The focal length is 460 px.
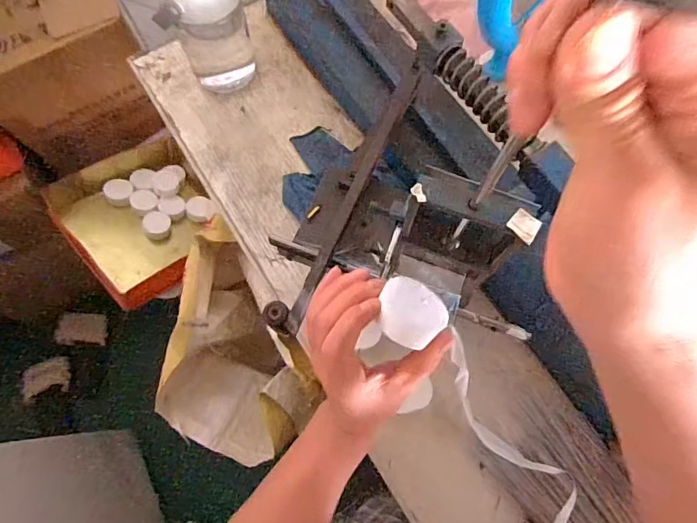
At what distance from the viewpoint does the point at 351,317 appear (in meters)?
0.301

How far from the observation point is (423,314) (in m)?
0.312

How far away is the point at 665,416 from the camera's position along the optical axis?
17.4 centimetres

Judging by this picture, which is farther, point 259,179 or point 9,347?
point 9,347

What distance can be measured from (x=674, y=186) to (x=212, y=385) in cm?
57.9

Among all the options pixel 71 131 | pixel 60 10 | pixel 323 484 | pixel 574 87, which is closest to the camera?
pixel 574 87

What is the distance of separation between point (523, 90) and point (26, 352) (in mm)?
1298

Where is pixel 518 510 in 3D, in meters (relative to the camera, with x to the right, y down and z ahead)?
(0.157, 0.229, 0.422)

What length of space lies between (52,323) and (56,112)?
55.8 centimetres

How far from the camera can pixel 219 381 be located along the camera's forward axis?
61.0cm

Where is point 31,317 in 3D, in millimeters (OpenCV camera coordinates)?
(-743, 132, 1074)

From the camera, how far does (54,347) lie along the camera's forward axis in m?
1.143

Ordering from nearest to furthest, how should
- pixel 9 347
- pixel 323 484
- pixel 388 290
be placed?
pixel 388 290 < pixel 323 484 < pixel 9 347

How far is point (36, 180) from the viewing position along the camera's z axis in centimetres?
85.3

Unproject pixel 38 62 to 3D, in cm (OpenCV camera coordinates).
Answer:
(-50.3, -32.3, 74.3)

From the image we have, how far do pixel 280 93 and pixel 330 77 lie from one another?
6.8 cm

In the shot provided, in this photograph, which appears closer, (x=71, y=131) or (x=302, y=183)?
(x=302, y=183)

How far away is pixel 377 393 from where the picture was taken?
12.95 inches

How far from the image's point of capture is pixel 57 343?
1.140 m

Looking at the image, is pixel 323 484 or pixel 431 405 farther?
pixel 431 405

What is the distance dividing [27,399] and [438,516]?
1.113 metres

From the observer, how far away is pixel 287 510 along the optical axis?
355 millimetres

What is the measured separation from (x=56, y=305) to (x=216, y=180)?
80.8 centimetres
